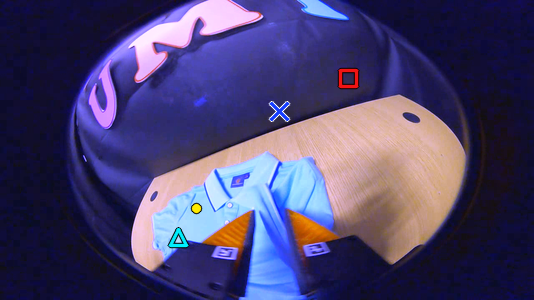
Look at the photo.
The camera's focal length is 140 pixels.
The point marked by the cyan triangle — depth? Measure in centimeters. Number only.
18

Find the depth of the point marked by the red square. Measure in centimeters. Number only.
25

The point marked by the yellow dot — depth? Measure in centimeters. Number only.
23

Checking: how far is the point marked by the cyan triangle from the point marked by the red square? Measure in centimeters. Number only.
60

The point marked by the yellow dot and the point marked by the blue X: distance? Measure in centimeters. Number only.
32

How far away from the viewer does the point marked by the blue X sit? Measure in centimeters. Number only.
31

